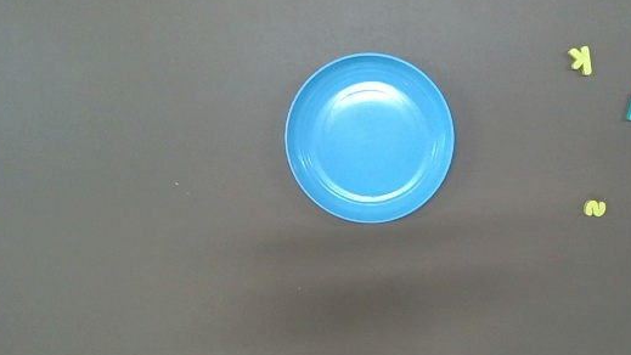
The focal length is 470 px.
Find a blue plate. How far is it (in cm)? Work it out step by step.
Pixel: (368, 136)
Opposite edges: (370, 54), (370, 223)
Apparent size = 223 - 54 = 169 px
Physical size ≈ 19.7 cm
Depth = focal length · physical size / apparent size = 470 · 19.7 / 169 = 54.8 cm
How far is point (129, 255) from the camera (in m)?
0.600
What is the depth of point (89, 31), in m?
0.549
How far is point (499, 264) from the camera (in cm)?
60.3
